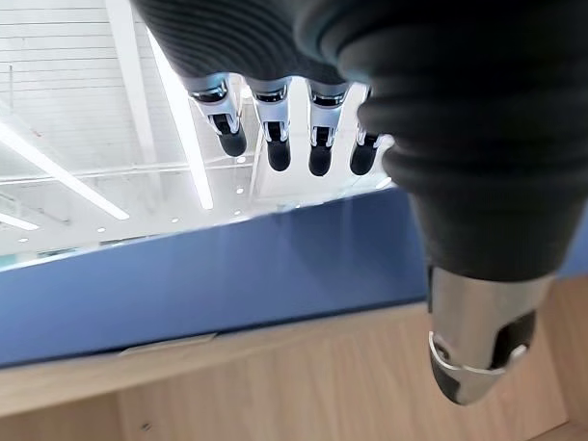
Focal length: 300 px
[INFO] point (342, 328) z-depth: 5.4 inches
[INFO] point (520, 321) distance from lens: 2.6 inches
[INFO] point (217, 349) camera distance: 4.5 inches
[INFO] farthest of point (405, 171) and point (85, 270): point (85, 270)
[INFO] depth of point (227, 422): 16.4 inches
